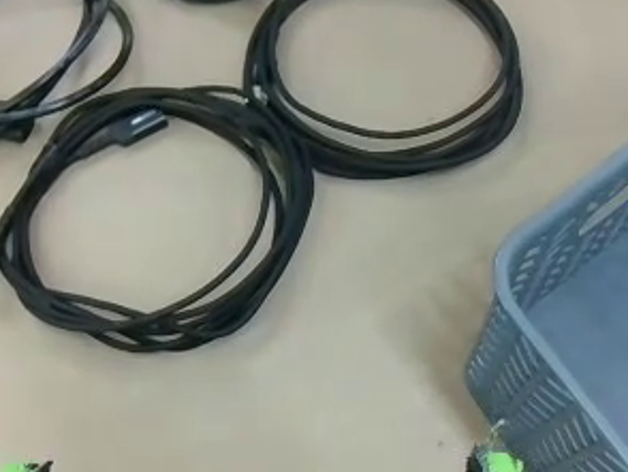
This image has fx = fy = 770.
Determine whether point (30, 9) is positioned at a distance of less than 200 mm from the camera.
no
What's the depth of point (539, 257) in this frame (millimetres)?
313 mm
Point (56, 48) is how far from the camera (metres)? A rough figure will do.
0.48 m
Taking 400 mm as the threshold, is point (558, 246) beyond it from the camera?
no
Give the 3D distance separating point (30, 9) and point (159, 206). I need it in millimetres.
187 mm
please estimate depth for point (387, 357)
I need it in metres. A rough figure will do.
0.39 m
